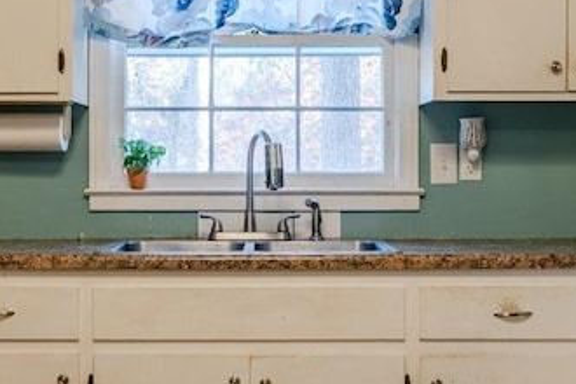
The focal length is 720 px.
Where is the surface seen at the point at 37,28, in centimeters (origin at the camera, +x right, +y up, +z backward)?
(-75, 49, -210)

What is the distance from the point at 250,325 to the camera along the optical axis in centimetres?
187

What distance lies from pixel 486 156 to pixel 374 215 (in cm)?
43

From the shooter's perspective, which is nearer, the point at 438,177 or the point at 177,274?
the point at 177,274

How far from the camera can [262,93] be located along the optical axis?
2.51m

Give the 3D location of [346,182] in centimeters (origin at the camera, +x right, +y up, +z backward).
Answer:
(20, 3, -250)

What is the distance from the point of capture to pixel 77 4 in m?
2.16

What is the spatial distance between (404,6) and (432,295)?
970mm

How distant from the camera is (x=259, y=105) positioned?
2.51 m

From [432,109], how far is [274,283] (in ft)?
3.11

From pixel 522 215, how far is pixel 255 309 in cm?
110

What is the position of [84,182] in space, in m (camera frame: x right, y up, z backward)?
(-0.69, 0.03, -2.42)

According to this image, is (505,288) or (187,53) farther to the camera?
(187,53)

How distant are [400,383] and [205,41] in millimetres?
1237

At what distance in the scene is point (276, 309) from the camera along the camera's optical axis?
73.9 inches

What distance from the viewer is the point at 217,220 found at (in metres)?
2.42

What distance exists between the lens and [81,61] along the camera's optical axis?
7.39 feet

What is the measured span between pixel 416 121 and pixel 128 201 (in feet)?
3.35

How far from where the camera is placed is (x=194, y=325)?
186 centimetres

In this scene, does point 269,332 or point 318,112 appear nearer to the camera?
point 269,332

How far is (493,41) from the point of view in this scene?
2155 millimetres
